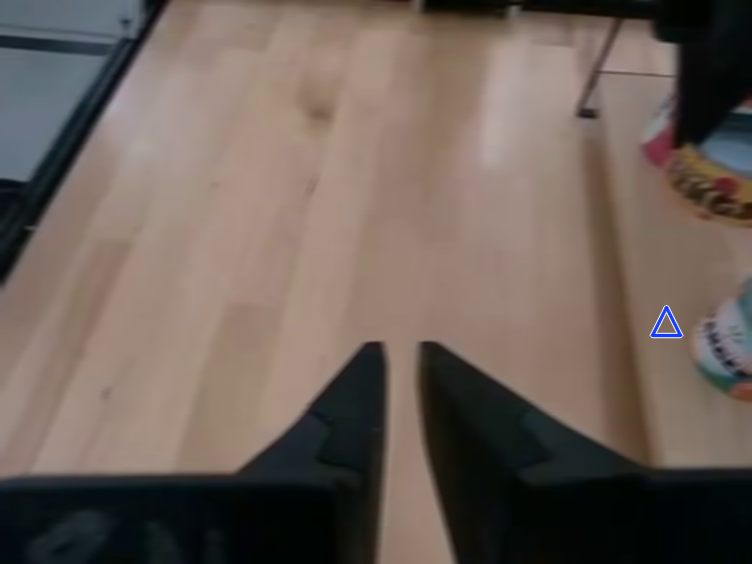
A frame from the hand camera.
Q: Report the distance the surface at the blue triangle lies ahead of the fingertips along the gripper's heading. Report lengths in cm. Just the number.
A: 20.3
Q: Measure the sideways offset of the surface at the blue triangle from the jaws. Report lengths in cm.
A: 19.0 to the right
